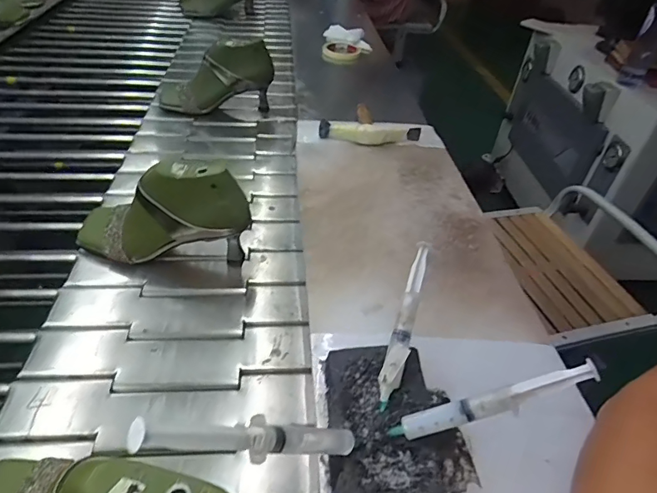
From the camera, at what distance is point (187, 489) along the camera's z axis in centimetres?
25.8

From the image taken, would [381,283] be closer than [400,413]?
No

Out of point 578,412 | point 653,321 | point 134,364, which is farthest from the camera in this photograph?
point 653,321

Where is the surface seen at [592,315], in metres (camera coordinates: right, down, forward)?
(0.510, 0.133, 0.867)

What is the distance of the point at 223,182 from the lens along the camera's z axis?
512mm

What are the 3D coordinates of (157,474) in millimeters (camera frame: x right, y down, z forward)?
(-101, 135, 265)

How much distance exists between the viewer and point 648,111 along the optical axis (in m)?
1.223

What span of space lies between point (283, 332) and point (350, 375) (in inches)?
5.92

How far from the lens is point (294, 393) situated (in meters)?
0.452

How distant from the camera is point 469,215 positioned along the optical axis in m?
0.620

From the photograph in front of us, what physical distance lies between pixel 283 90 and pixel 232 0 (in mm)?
702

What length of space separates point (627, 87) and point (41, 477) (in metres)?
1.566

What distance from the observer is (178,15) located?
142.0 cm

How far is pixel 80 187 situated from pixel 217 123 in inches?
11.19

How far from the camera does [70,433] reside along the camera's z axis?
42.0cm

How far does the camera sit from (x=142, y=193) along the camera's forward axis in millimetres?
526

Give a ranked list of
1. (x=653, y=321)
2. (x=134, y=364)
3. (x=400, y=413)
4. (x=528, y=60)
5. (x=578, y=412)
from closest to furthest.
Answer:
(x=400, y=413) → (x=578, y=412) → (x=134, y=364) → (x=653, y=321) → (x=528, y=60)

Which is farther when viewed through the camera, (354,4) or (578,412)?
(354,4)

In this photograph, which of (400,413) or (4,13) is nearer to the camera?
(400,413)

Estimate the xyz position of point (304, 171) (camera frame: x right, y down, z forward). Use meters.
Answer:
(-0.036, -0.112, 0.665)

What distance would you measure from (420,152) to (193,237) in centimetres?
39.7

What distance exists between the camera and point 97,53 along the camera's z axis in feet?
3.852

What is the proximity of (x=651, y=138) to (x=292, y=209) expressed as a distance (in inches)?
41.59
